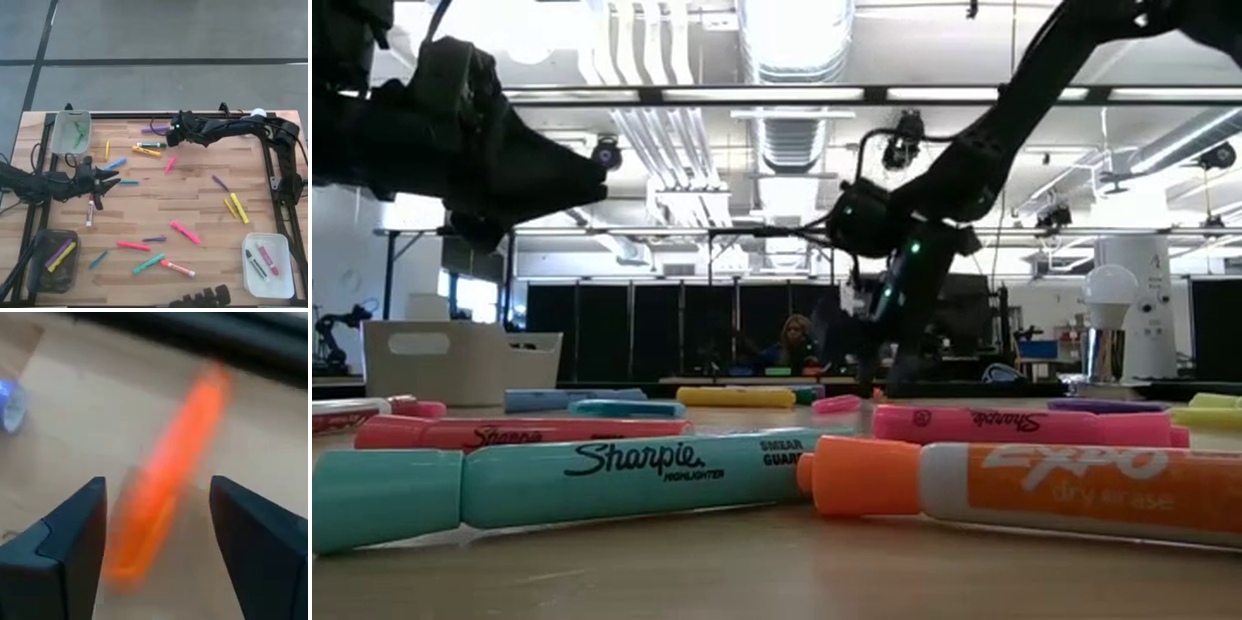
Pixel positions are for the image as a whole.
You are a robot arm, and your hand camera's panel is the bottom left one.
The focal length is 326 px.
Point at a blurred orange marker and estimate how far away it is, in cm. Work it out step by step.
Position in the image: (166, 477)
Opposite edges: (112, 583), (216, 364)
Size in pixels = √((216 - 112)² + (583 - 364)²) = 242 px
Actual size ≈ 9.6 cm
Distance from the camera = focal length × actual size / size in pixels = 326 × 9.6 / 242 = 12.9 cm
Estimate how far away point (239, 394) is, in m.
0.136
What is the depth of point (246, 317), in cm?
14.2
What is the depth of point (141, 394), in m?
0.135
